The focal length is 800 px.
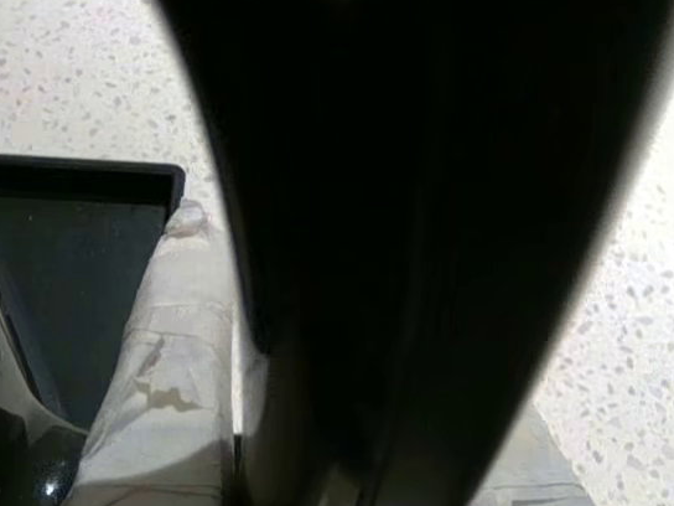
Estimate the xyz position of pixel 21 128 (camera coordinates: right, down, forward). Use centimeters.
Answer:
(-10.4, -4.1, 25.7)

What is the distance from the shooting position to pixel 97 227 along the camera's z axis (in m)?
0.235

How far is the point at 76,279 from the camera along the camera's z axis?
226mm

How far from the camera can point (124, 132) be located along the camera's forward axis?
0.260 metres

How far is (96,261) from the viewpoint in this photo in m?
0.230

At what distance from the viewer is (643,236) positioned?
27.1 cm

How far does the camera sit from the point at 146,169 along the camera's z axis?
0.239m

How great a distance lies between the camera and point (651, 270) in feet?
0.865

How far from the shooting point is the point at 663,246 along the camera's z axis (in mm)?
269

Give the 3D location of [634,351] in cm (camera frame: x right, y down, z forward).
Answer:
(8.7, 3.0, 24.8)

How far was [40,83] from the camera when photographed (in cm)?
26.7

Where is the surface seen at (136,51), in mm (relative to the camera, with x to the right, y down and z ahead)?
(-71, -71, 282)
